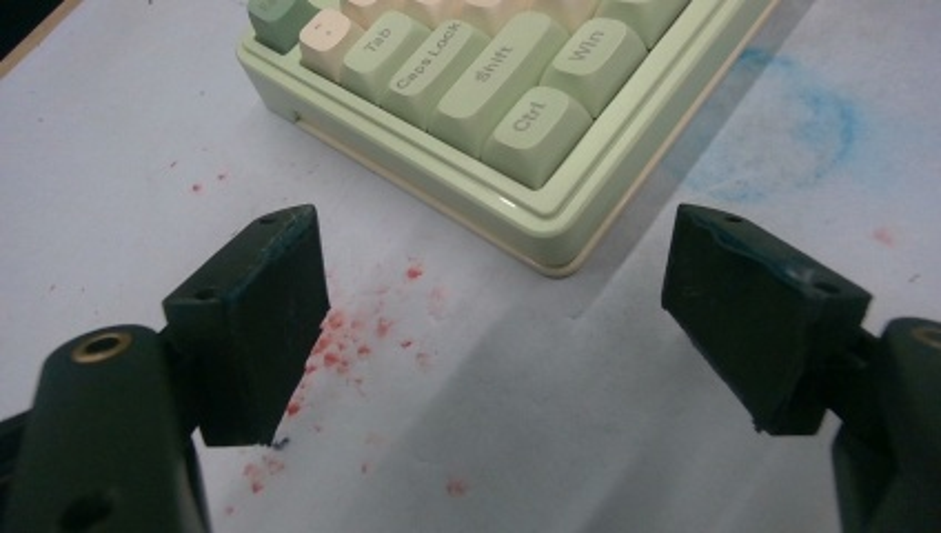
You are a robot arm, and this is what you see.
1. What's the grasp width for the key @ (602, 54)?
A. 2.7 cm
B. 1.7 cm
B. 1.7 cm
